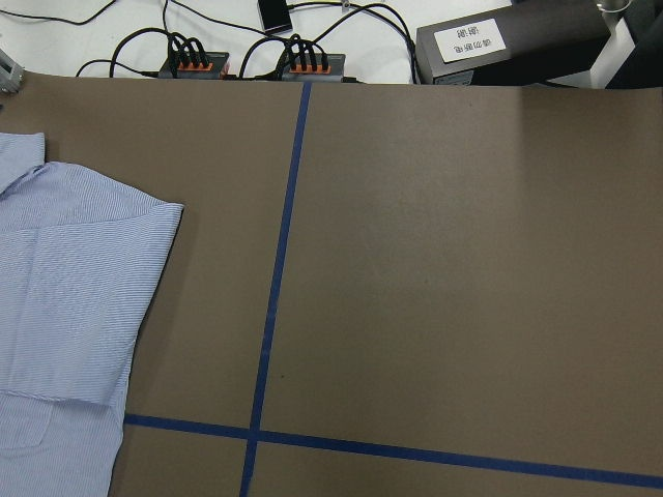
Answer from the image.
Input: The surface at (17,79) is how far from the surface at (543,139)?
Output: Approximately 0.638 m.
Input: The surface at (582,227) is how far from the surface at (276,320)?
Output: Approximately 0.329 m.
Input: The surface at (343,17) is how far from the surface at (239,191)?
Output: Approximately 0.363 m.
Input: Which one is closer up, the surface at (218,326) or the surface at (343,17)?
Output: The surface at (218,326).
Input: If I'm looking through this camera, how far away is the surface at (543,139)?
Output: Approximately 0.524 m.
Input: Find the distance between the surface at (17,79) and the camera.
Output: Approximately 0.599 m.
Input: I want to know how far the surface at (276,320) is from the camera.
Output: Approximately 0.493 m.
